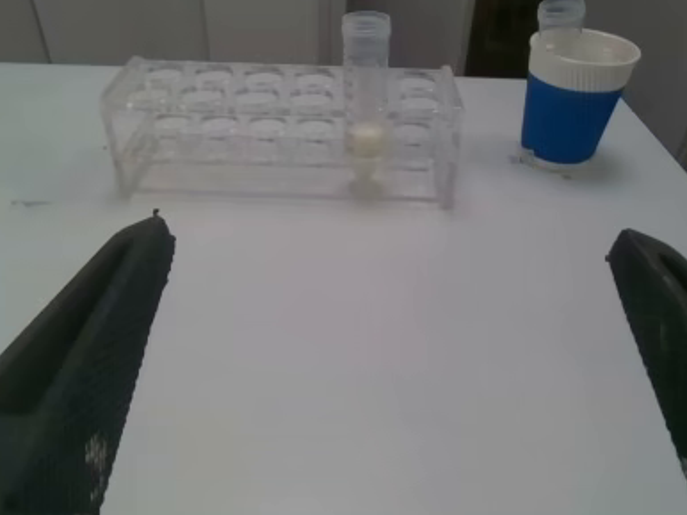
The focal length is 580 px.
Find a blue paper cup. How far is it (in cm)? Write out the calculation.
Location: (579, 82)
Opposite edges: (574, 165), (587, 30)
Size in the image = sqrt((587 - 574)**2 + (165 - 30)**2) = 136 px
Actual size ~ 9.9 cm
Distance = focal length * actual size / size in the image = 580 * 9.9 / 136 = 42.2 cm
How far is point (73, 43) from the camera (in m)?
1.380
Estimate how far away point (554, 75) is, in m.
0.408
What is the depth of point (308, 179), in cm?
42.5
